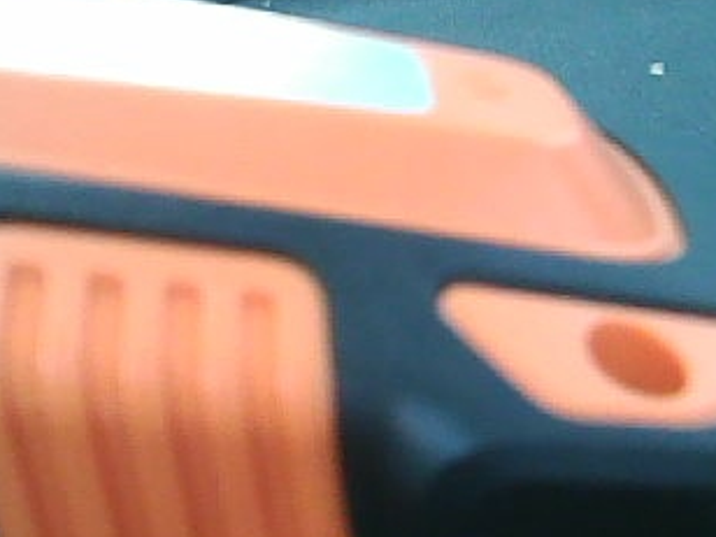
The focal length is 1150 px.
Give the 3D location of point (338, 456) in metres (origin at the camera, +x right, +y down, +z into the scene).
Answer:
(-0.001, 0.010, 0.061)

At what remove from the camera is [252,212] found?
0.071 metres

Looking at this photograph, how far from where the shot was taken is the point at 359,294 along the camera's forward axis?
0.215ft

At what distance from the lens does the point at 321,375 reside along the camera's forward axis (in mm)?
62

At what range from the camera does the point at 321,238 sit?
70mm

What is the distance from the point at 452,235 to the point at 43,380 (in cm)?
2.6

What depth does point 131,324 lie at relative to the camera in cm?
6.3

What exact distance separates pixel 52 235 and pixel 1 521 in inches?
0.63

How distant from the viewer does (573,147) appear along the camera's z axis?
78 mm

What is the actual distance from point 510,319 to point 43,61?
0.125 feet

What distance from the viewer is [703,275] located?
0.070 metres

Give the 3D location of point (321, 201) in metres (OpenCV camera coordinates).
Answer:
(-0.002, -0.004, 0.073)

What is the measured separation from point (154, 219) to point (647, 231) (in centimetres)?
3.1

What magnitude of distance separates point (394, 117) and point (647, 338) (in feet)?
0.085

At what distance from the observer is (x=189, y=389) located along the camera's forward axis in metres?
0.061

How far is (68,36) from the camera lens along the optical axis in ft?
0.277

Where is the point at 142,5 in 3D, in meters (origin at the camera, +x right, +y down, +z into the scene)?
(-0.017, -0.021, 0.093)

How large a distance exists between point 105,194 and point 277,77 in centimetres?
2.0
